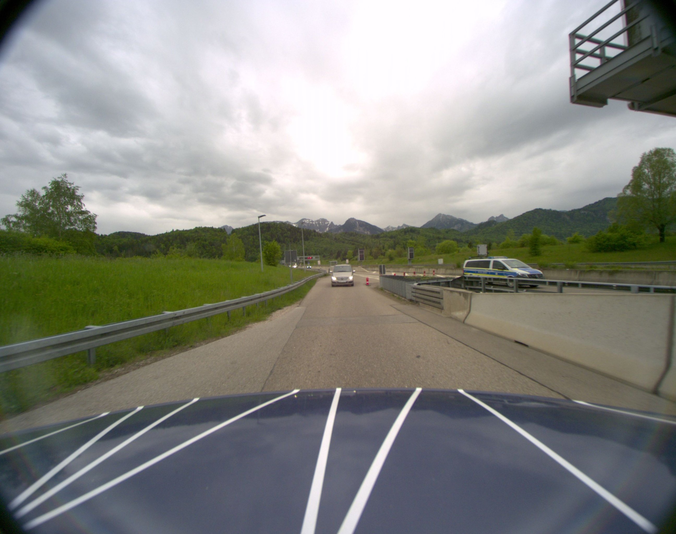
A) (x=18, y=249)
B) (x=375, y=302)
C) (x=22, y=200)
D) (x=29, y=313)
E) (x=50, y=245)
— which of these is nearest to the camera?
(x=29, y=313)

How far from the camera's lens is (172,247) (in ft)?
110

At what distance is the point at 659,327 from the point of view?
2.77m

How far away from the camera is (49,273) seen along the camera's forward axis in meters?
8.67

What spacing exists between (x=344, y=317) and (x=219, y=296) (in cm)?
601

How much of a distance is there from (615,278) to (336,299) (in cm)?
1820

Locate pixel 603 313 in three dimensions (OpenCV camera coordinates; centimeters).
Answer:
(367, 61, 330)

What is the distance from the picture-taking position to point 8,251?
41.1ft

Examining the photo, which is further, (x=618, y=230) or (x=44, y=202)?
(x=618, y=230)

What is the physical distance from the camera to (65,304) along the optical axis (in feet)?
20.1

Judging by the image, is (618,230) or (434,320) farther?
(618,230)

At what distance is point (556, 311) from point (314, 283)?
848 inches

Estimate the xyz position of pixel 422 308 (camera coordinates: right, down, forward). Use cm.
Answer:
(322, 147, 913)

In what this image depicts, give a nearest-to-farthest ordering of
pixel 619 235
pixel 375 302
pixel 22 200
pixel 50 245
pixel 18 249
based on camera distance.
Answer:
pixel 375 302, pixel 18 249, pixel 50 245, pixel 22 200, pixel 619 235

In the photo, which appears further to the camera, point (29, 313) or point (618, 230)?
point (618, 230)

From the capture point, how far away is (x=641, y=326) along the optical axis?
2906 millimetres

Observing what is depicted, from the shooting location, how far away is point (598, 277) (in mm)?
16155

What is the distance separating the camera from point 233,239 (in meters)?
57.4

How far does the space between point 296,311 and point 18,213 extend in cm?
3822

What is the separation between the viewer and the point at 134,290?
26.6 ft

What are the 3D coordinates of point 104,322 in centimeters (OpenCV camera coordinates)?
(-574, 130, 579)

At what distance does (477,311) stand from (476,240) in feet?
198

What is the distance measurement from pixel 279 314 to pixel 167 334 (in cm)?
463
